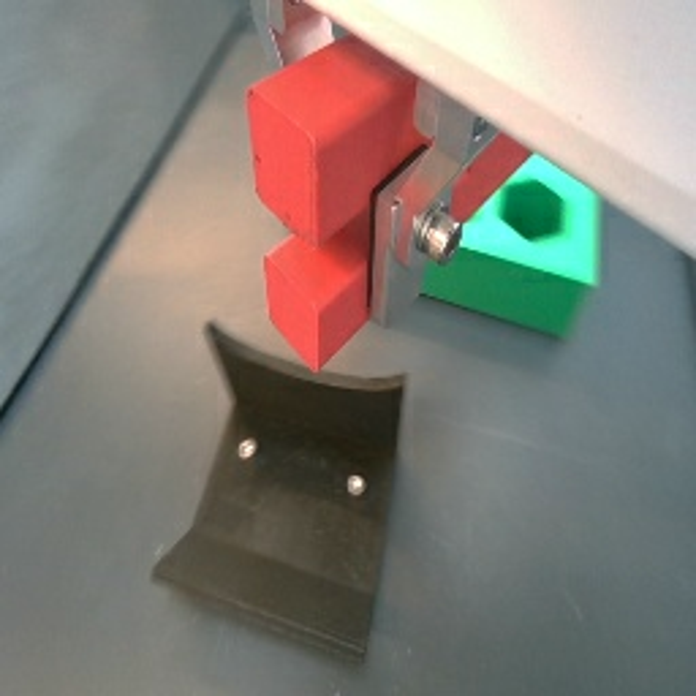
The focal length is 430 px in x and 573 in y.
<question>Tell me the distance between the camera and point x=376, y=349. Answer in millimetres. Leave out the unit.</question>
<answer>329</answer>
<question>If I drew a straight line from point x=449, y=645 to point x=254, y=197, how long would it be in millimetres? Leave out the unit.</question>
<answer>323</answer>
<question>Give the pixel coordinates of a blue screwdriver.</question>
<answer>not in this picture</answer>
